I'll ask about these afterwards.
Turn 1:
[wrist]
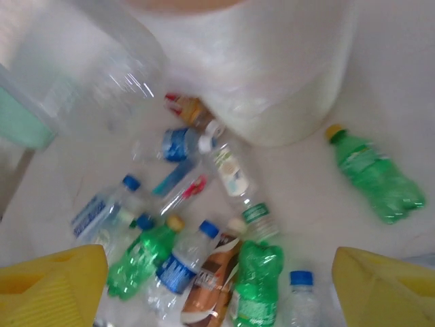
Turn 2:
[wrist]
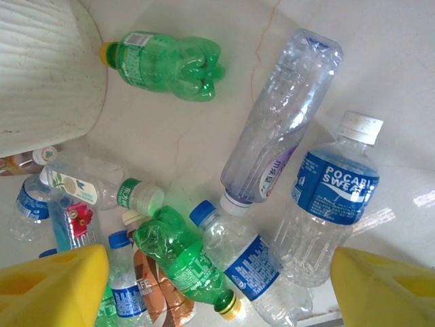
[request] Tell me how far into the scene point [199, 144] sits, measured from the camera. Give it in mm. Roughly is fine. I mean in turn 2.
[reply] 326
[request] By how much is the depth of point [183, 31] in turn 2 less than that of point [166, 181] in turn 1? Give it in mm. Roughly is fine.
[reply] 156
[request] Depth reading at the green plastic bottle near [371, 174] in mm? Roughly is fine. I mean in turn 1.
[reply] 343
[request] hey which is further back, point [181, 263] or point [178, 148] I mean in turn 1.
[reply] point [178, 148]
